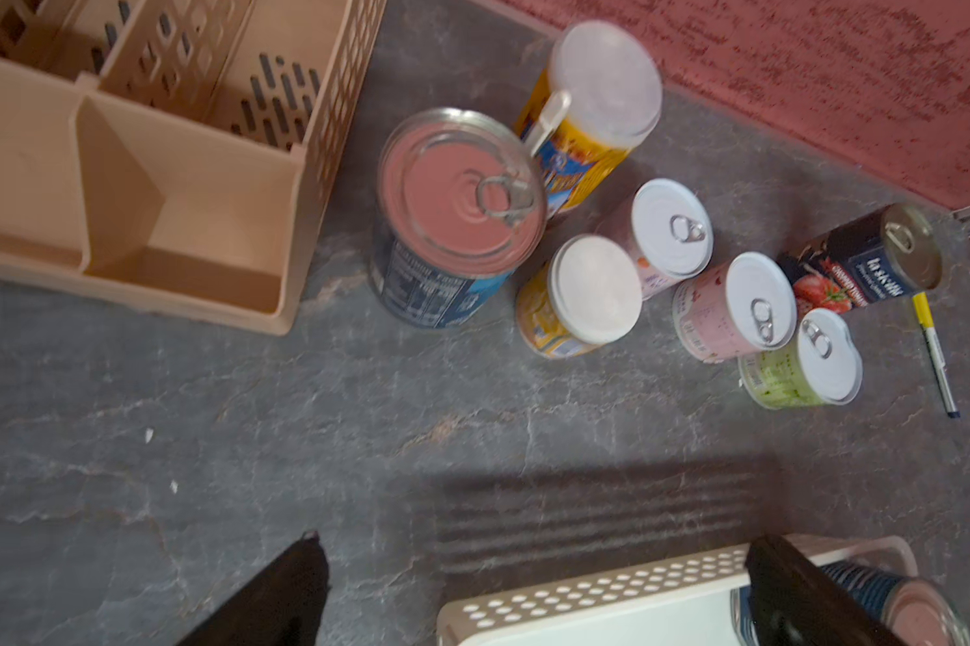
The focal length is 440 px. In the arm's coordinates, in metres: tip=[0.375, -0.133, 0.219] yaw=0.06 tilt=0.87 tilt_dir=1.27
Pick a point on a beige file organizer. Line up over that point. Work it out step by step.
Beige file organizer: at (131, 138)
Where the gripper would land: (412, 500)
Gap right in the picture ~ -0.149 m
Gap up in the picture ~ 0.152 m
Picture right, in the arm's axes = (cos(yaw), sin(yaw)) = (cos(0.06), sin(0.06)) = (0.998, 0.060)
Picture up, in the arm's axes = (-sin(yaw), cos(yaw)) = (-0.060, 0.998)
Move = gap right * picture right + gap up * picture up = -0.149 * (0.998, 0.060) + 0.152 * (-0.060, 0.998) = (-0.158, 0.143) m
New position = tip + move = (0.375, -0.133) + (-0.158, 0.143) = (0.217, 0.010) m
Length of the move = sqrt((-0.158)**2 + 0.143**2) = 0.213 m
Lined up before moving (within 0.02 m)? 0.213 >= 0.02, so no
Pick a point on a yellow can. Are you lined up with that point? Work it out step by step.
Yellow can: at (600, 67)
Where the gripper would land: (412, 500)
Gap right in the picture ~ 0.057 m
Gap up in the picture ~ 0.201 m
Picture right, in the arm's axes = (cos(yaw), sin(yaw)) = (cos(0.06), sin(0.06)) = (0.998, 0.060)
Picture up, in the arm's axes = (-sin(yaw), cos(yaw)) = (-0.060, 0.998)
Move = gap right * picture right + gap up * picture up = 0.057 * (0.998, 0.060) + 0.201 * (-0.060, 0.998) = (0.045, 0.204) m
New position = tip + move = (0.375, -0.133) + (0.045, 0.204) = (0.420, 0.071) m
Length of the move = sqrt(0.045**2 + 0.204**2) = 0.209 m
Lined up (within 0.02 m)? 0.209 >= 0.02, so no
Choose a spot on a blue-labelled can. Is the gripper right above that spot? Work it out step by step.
Blue-labelled can: at (460, 200)
Where the gripper would land: (412, 500)
Gap right in the picture ~ -0.003 m
Gap up in the picture ~ 0.135 m
Picture right, in the arm's axes = (cos(yaw), sin(yaw)) = (cos(0.06), sin(0.06)) = (0.998, 0.060)
Picture up, in the arm's axes = (-sin(yaw), cos(yaw)) = (-0.060, 0.998)
Move = gap right * picture right + gap up * picture up = -0.003 * (0.998, 0.060) + 0.135 * (-0.060, 0.998) = (-0.011, 0.135) m
New position = tip + move = (0.375, -0.133) + (-0.011, 0.135) = (0.364, 0.002) m
Length of the move = sqrt((-0.011)**2 + 0.135**2) = 0.135 m
Lined up (within 0.02 m)? 0.135 >= 0.02, so no
